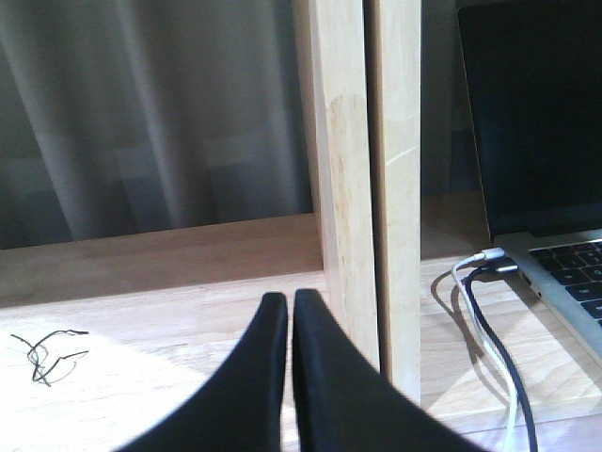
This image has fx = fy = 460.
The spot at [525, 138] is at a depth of 44.0 cm.
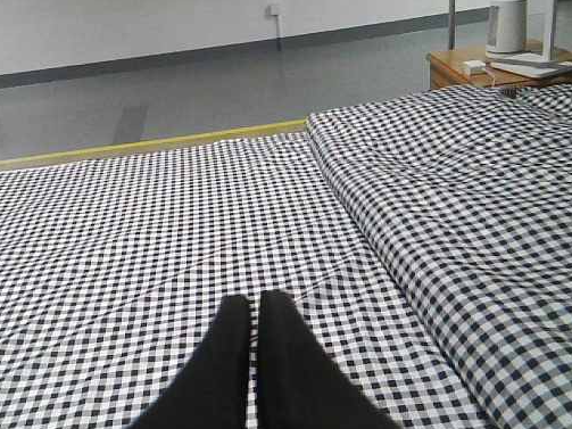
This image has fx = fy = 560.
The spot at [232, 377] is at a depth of 8.4 cm.
